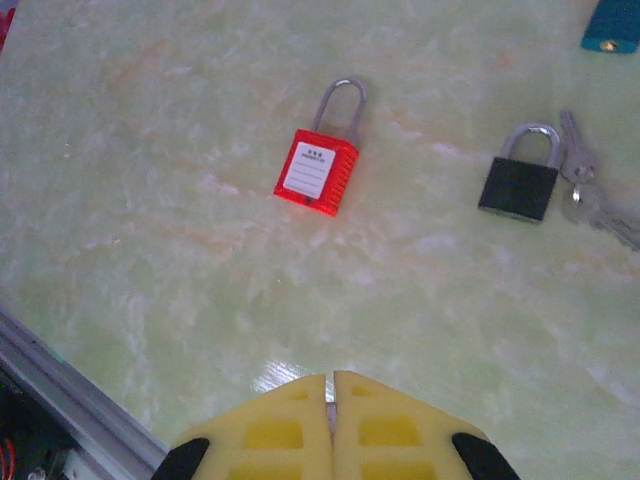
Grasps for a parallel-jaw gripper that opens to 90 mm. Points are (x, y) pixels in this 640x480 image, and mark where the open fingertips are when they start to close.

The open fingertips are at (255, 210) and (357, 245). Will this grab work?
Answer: No

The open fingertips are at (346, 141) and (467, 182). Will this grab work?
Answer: No

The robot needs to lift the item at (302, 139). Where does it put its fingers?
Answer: [[314, 238], [321, 116]]

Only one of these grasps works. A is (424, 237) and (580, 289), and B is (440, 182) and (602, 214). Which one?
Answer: B

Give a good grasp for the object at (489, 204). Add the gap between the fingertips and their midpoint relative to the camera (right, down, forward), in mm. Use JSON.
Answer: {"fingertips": [[473, 159], [581, 182]], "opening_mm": 54, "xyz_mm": [106, -37, 204]}

